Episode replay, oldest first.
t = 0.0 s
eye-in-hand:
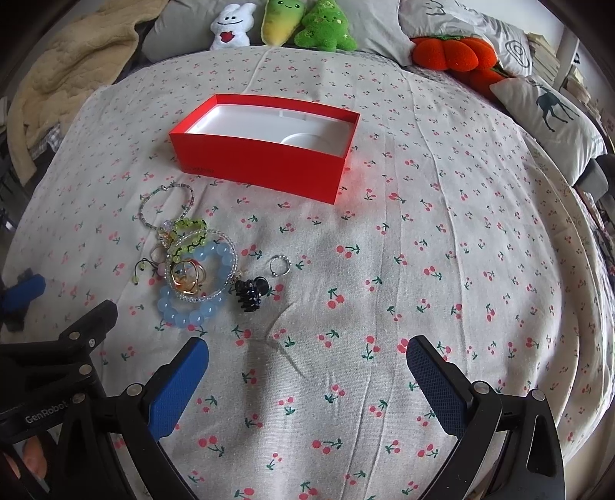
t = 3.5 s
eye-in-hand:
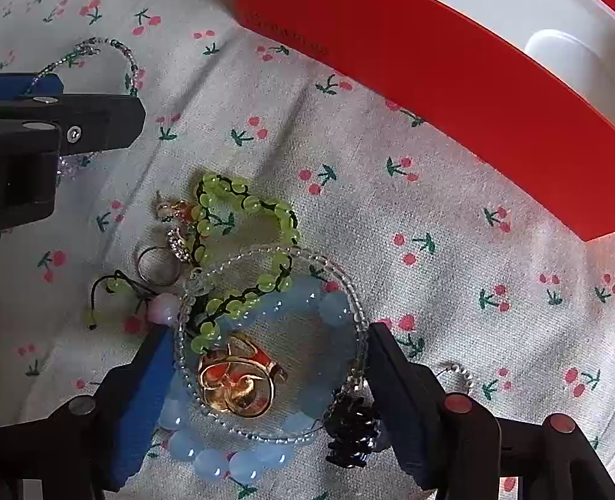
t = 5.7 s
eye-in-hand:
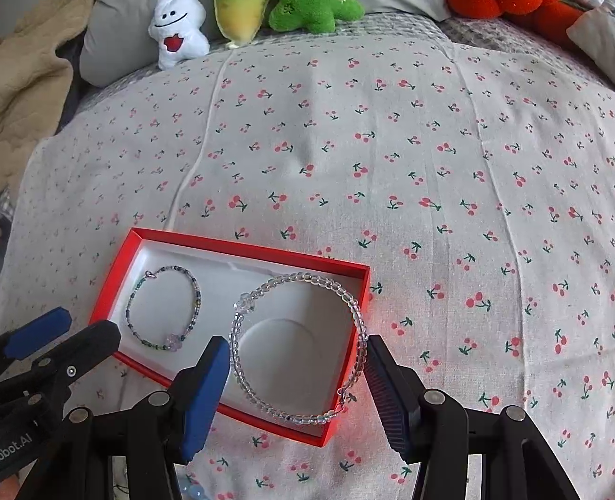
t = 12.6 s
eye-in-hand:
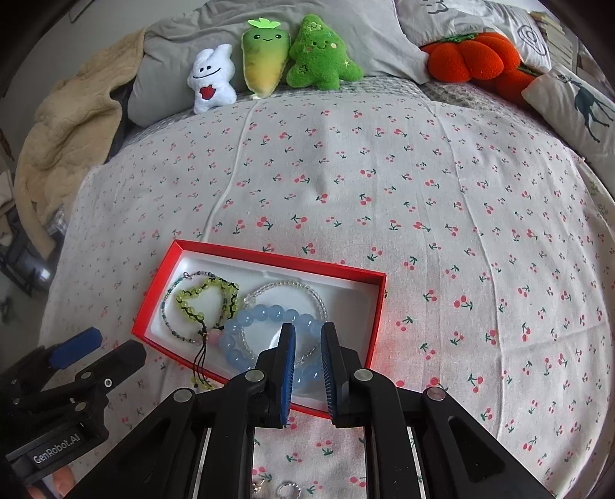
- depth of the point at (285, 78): 41.4 cm
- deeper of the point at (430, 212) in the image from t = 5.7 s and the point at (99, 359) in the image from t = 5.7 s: The point at (430, 212) in the image from t = 5.7 s
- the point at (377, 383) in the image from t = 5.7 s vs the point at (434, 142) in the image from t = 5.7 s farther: The point at (434, 142) in the image from t = 5.7 s
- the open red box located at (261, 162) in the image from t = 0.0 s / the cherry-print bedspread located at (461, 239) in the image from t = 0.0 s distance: 21.5 cm
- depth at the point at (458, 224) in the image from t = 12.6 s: 21.5 cm
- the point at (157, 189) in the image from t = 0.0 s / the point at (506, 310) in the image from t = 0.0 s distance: 39.6 cm
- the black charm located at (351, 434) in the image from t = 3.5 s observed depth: 10.9 cm
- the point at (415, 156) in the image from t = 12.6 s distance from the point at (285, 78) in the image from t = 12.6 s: 38.6 cm
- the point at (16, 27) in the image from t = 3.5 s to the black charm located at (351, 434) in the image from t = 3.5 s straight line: 26.5 cm
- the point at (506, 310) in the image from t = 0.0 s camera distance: 18.2 cm
